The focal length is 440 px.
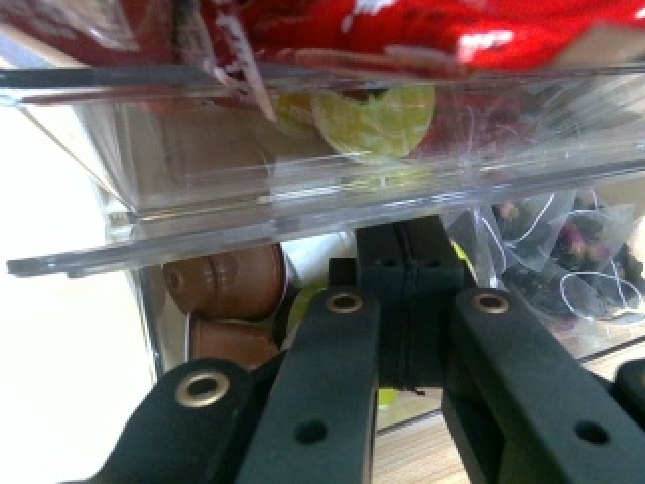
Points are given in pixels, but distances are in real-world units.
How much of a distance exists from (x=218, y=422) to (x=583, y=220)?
22.8cm

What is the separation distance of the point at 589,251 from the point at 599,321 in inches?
1.50

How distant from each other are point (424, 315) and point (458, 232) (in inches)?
4.67

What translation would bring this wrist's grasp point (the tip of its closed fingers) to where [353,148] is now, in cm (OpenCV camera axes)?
(-0.9, -4.0, 4.3)

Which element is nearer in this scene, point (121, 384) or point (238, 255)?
point (238, 255)

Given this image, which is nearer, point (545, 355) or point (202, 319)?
point (545, 355)

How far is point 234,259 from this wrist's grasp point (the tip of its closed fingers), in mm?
80

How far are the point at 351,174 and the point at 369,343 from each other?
0.102 metres

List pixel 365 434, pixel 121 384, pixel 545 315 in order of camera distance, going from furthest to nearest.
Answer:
pixel 121 384, pixel 545 315, pixel 365 434

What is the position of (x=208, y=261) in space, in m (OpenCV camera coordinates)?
(-0.042, 0.007, 0.167)

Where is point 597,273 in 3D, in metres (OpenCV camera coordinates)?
(0.143, 0.016, 0.214)

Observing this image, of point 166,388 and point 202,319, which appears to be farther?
point 202,319

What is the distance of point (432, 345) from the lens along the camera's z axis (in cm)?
8.7

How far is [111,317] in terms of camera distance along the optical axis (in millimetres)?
245

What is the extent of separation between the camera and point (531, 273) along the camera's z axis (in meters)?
0.212

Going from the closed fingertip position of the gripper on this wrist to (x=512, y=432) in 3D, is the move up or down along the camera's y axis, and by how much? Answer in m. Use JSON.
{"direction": "down", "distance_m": 0.018}

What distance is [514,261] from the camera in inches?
8.24

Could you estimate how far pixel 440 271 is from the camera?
84 millimetres

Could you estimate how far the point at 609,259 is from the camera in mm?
217

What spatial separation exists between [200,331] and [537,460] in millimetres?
126

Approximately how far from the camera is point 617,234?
22.0 centimetres

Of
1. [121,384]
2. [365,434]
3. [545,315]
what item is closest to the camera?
[365,434]

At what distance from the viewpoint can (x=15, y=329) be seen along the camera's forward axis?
0.775 ft

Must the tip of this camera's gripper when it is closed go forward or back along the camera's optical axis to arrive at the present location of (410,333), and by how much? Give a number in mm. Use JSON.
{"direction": "back", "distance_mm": 24}

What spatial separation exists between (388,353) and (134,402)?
0.179 metres

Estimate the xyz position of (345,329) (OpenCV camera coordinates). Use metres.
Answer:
(0.004, 0.014, 0.071)

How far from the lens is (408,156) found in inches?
6.23
